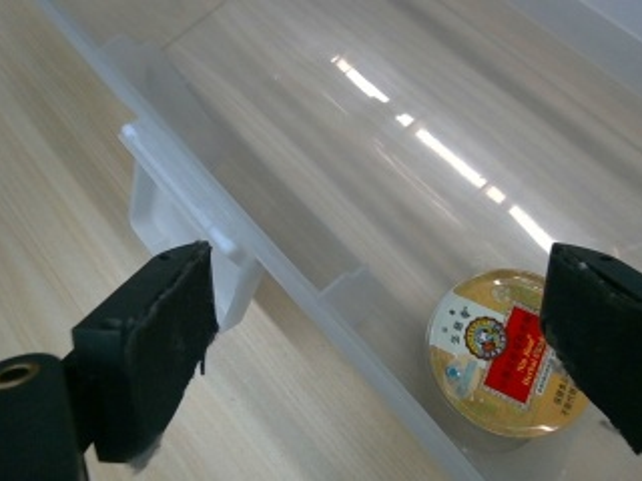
Tell me how far into the scene pixel 474,23 sits, measured from the camera. Measure in cm. Round it.

26 centimetres

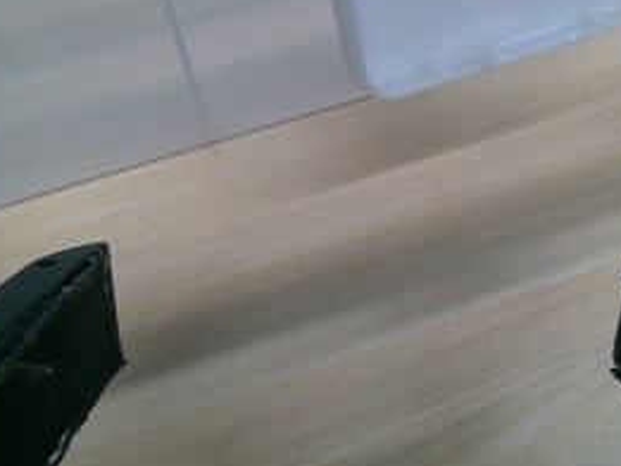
Tell me how far into the scene pixel 581,122 sits, measured from the camera. Measure in cm. Round it.

16 centimetres

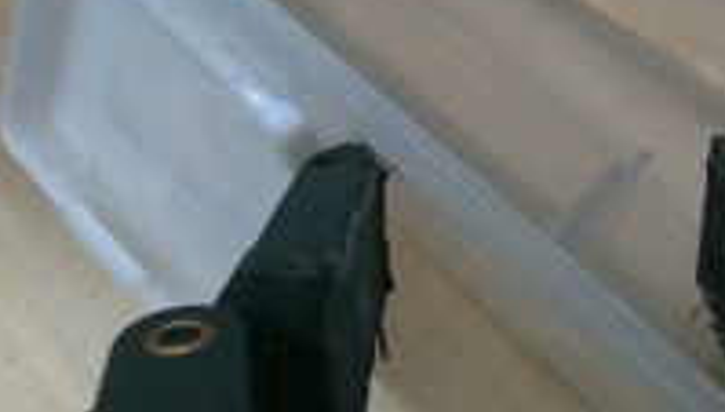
Tell me how far into the scene pixel 1,275 sits, measured from the camera. Measure in cm. Round it.

20 centimetres

